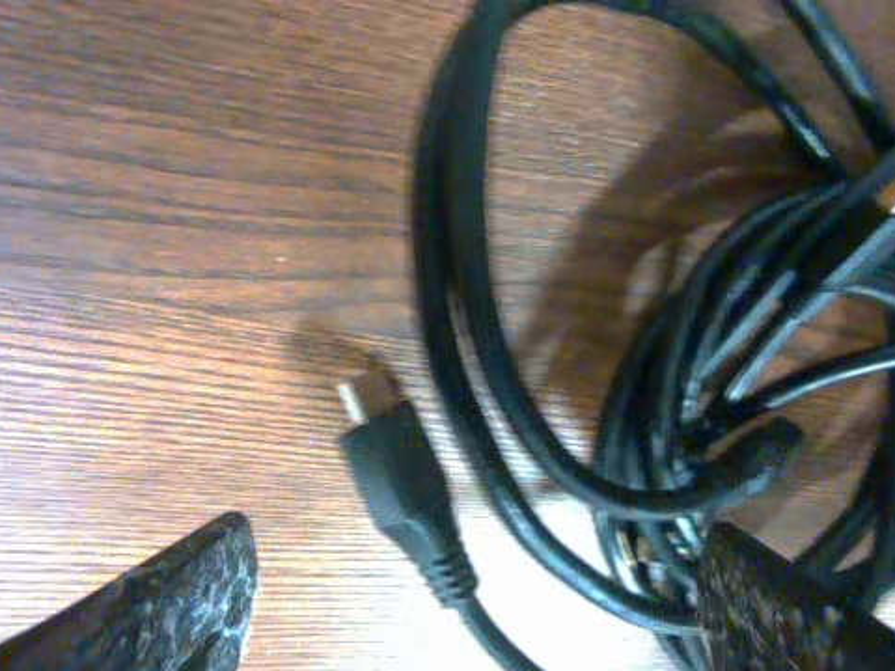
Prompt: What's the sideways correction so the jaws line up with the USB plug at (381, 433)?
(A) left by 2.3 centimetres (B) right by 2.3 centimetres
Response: A

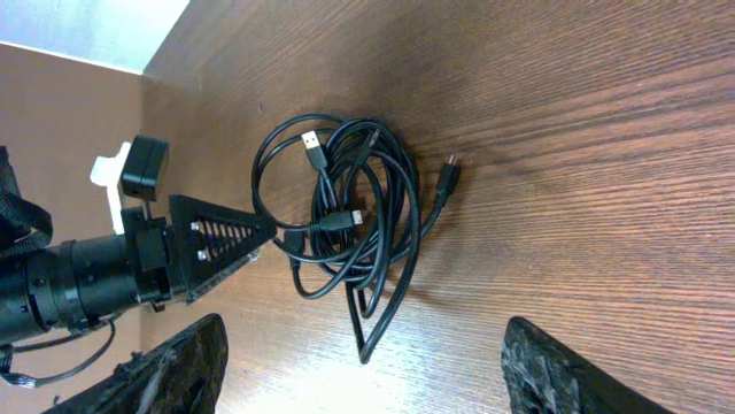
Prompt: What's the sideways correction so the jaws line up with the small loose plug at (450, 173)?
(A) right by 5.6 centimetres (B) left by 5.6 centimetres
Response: A

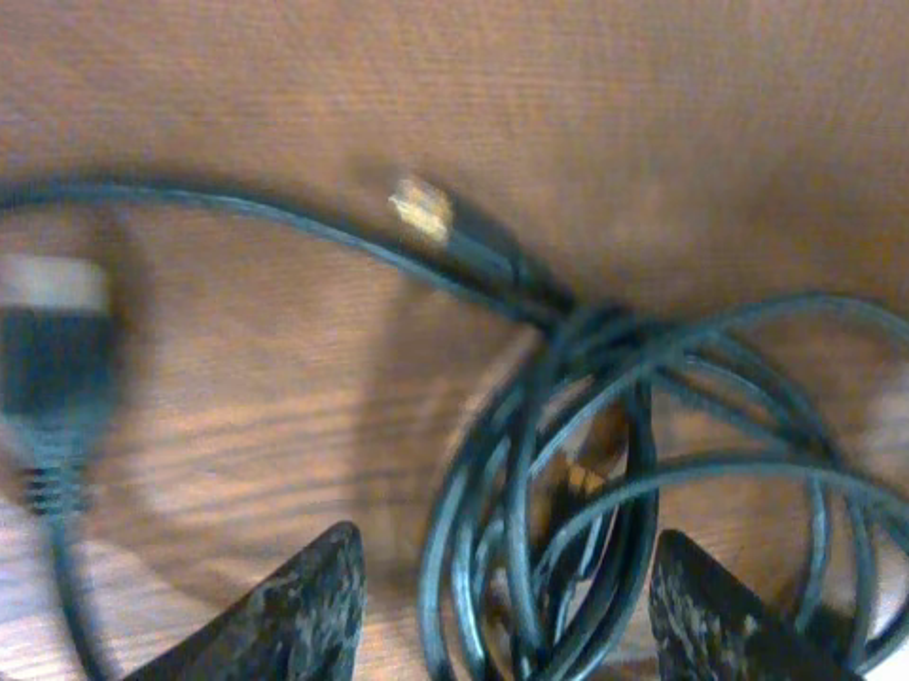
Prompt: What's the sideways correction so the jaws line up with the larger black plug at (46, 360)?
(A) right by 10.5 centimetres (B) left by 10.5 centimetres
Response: B

